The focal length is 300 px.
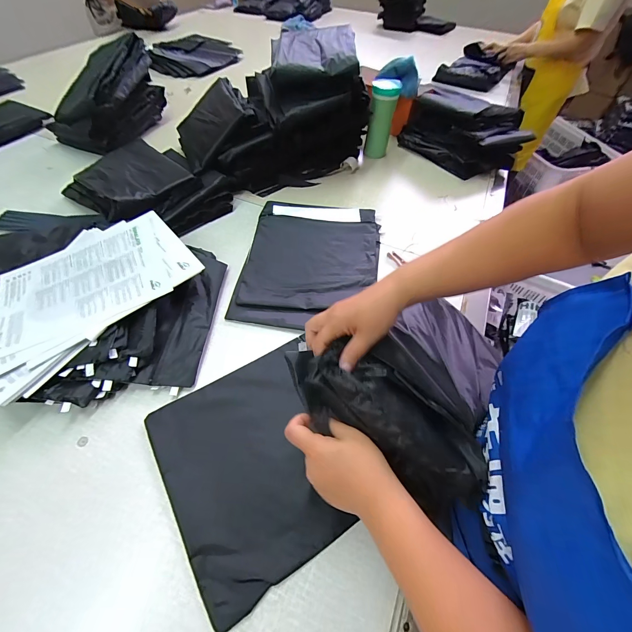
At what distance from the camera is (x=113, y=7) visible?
1614mm

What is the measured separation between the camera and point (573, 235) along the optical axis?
0.299 meters

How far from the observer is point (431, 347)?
16.10 inches

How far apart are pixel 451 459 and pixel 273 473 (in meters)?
0.240

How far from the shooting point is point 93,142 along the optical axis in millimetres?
852

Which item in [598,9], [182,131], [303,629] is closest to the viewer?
[303,629]

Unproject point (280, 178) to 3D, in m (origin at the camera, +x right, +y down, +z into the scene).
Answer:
(-0.097, -0.372, 0.825)

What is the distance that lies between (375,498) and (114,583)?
0.329 metres

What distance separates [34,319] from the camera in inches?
19.89

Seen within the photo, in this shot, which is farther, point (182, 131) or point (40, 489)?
point (182, 131)

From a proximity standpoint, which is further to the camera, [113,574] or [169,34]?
[169,34]

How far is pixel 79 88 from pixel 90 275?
688mm

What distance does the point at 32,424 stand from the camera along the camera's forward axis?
44.5 cm

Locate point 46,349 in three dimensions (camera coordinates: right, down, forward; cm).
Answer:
(-41.3, 5.1, 46.5)

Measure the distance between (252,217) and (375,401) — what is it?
586 millimetres

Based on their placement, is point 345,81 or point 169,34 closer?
point 345,81

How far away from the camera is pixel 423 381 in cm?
35.8

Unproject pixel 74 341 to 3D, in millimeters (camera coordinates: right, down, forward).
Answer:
(-375, 40, 472)

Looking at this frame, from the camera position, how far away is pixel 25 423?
1.462ft

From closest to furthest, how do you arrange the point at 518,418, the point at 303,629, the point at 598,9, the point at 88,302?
1. the point at 518,418
2. the point at 303,629
3. the point at 88,302
4. the point at 598,9

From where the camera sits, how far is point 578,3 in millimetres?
1525

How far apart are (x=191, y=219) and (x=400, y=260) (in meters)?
0.487

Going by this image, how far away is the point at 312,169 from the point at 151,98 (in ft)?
1.817
